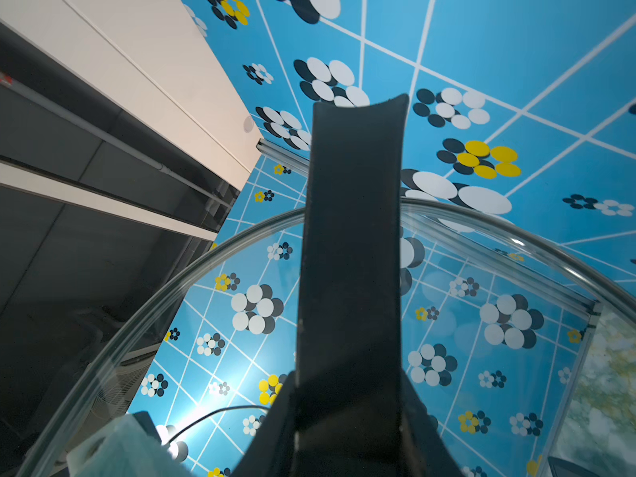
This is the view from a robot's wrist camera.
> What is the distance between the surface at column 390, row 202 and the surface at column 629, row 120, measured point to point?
About 30.9 centimetres apart.
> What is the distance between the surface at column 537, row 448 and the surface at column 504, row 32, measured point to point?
About 80.2 centimetres apart.
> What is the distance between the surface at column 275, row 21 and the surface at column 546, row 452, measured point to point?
About 96.3 centimetres apart.
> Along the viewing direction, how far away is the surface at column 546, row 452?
58.2 centimetres.
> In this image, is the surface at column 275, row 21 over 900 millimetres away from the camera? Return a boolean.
false
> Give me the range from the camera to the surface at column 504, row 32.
22.0 centimetres from the camera.
